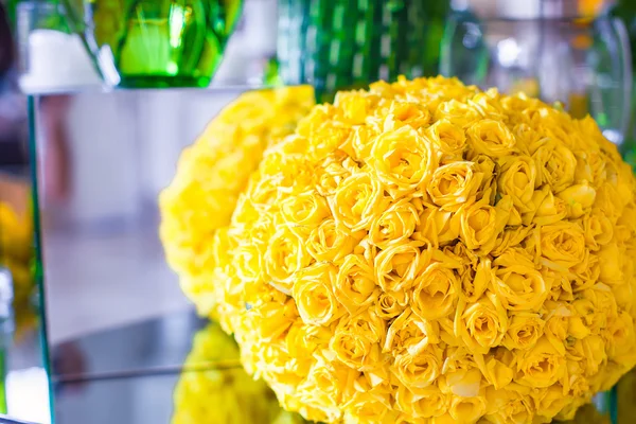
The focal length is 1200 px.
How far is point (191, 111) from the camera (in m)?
1.032
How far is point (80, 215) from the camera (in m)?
1.033
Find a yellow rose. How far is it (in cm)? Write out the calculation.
Pixel: (403, 160)
Edges: (377, 137), (427, 182)
Apparent size = sqrt((427 - 377)^2 + (182 - 137)^2) = 67 px
Physical size ≈ 4.5 cm
Distance = focal length * physical size / apparent size = 1200 * 4.5 / 67 = 80.6 cm
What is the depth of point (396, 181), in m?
0.787
